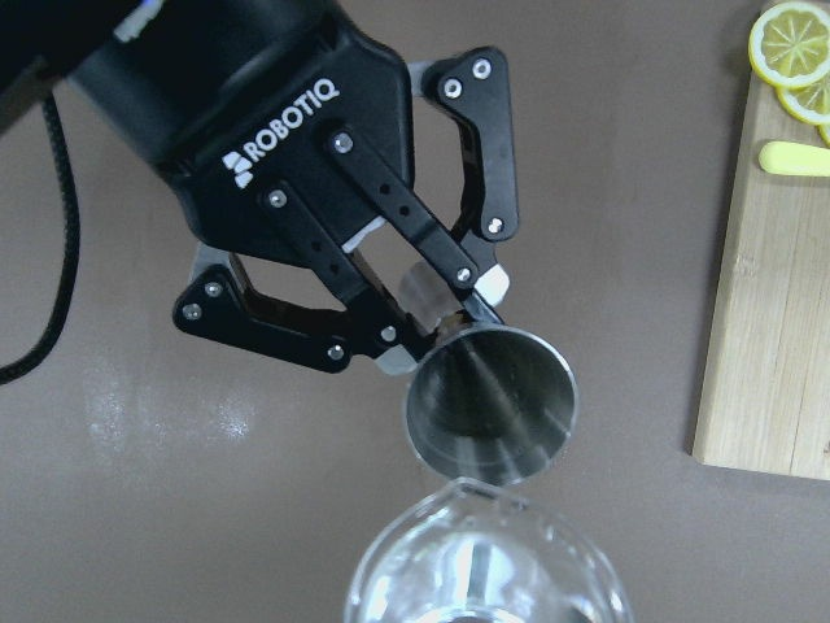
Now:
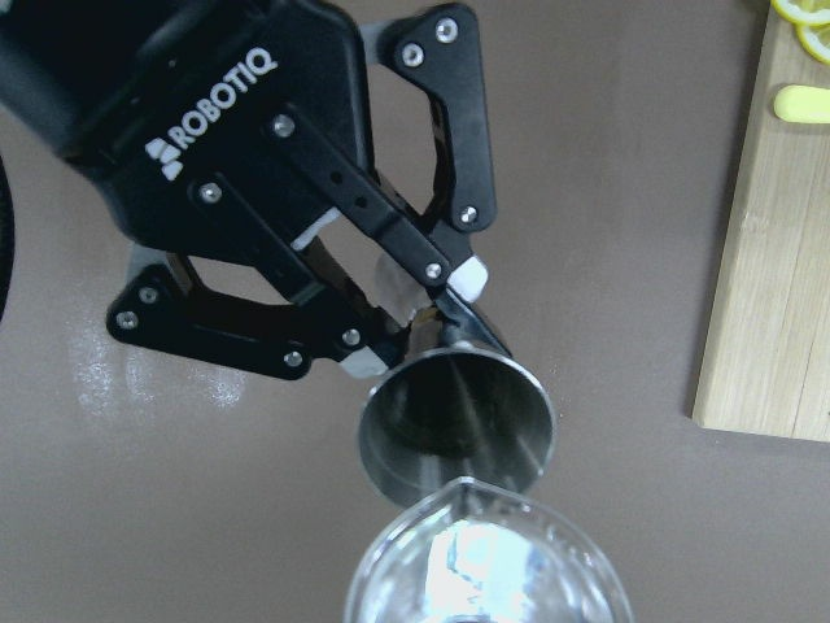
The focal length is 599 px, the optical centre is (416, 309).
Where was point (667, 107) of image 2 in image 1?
[660, 159]
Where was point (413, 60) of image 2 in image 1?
[452, 92]
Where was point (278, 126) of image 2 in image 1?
[338, 143]
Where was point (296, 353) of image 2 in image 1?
[338, 347]
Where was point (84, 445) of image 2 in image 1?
[92, 475]
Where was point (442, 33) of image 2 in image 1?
[478, 70]
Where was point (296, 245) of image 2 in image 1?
[345, 249]
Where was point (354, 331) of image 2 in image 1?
[391, 328]
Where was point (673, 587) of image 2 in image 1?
out of view
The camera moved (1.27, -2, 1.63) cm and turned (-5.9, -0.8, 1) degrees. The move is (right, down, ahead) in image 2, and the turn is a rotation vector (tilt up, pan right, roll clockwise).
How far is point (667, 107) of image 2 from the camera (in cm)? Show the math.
Same point in image 1: (660, 159)
Lens distortion: small
Corrected for the turn = (660, 159) rotated by (5.9, 0.8, -1) degrees = (675, 86)
Shift in y = 86 − 107 = -21 px
Pixels from centre = 86 − 309 = -223 px
Depth = (focal length × move down − pixels from centre × move ahead) ÷ shift = (599 × (-2) − (-223) × 1.63) ÷ (-21) = (-1198 − (-363.49)) ÷ (-21) = -834.51 ÷ (-21) = 39.7 cm
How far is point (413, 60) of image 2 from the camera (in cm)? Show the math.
Same point in image 1: (452, 92)
Lens distortion: small
Corrected for the turn = (452, 92) rotated by (5.9, 0.8, -1) degrees = (458, 18)
Shift in x = 458 − 413 = 45 px
Pixels from centre = 458 − 416 = 42 px
Depth = (focal length × move right − pixels from centre × move ahead) ÷ shift = (599 × 1.27 − 42 × 1.63) ÷ 45 = (760.73 − 68.46) ÷ 45 = 692.27 ÷ 45 = 15.4 cm
